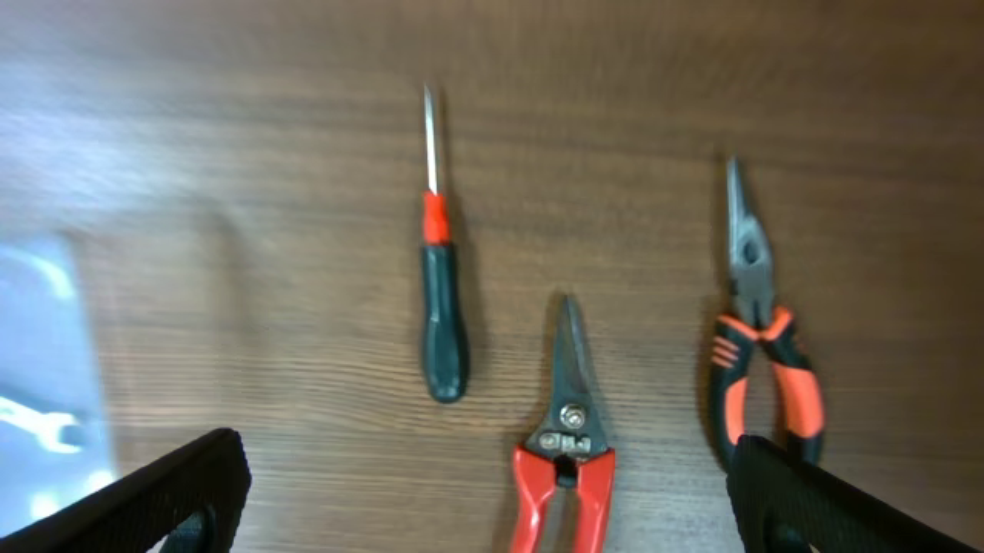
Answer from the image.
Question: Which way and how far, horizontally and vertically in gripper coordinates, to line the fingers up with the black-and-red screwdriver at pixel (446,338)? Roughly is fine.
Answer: 0.02 m left and 0.05 m down

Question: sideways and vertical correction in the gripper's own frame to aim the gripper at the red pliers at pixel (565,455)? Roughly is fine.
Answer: 0.04 m right and 0.11 m down

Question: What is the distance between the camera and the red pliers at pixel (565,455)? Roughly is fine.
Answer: 0.25 m

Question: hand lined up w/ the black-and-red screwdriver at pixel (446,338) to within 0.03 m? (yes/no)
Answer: No

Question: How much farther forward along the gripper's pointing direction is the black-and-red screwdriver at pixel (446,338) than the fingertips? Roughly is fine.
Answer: 0.13 m

